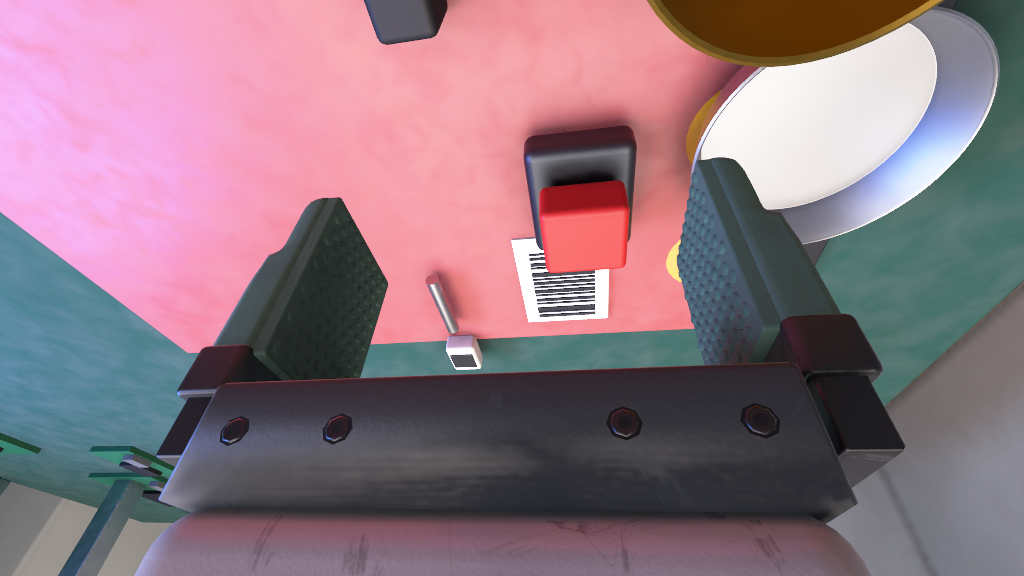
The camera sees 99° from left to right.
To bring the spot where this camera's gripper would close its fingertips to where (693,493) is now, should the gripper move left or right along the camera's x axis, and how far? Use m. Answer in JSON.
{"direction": "right", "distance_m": 0.021}

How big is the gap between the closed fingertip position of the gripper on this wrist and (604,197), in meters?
0.18

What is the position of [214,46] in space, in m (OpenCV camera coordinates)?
(-0.196, -0.159, 0.287)

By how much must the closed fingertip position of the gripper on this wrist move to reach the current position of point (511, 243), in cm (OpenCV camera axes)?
(-0.2, -2.5, 28.1)

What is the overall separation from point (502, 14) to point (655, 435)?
0.914 feet

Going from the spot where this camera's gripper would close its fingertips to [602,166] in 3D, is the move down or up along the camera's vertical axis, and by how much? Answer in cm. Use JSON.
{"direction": "up", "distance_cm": 6.9}

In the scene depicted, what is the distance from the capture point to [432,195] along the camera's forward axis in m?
0.37

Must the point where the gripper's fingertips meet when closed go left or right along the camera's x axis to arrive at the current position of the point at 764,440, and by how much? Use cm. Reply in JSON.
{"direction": "right", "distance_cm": 3.1}

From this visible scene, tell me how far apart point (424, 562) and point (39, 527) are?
2193 millimetres

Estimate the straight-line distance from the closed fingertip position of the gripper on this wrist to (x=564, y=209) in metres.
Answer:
0.17

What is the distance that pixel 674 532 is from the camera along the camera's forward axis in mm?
52

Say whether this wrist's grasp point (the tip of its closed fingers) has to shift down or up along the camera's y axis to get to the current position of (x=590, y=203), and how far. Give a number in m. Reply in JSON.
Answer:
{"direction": "up", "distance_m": 0.039}

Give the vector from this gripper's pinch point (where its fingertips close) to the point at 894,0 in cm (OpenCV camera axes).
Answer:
(13.9, -8.9, 3.0)

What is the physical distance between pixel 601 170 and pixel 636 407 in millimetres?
272

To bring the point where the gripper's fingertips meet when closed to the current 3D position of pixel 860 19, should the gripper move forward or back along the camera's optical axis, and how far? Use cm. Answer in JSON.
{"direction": "forward", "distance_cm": 3.5}

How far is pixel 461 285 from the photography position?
0.46 m

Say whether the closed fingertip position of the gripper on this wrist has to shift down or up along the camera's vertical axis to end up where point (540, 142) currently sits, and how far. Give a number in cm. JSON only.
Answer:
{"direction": "up", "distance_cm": 8.7}

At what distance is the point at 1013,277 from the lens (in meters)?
0.42

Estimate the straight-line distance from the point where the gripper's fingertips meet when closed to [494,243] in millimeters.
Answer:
284

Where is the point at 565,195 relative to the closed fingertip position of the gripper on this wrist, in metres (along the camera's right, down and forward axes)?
(0.035, -0.047, 0.170)
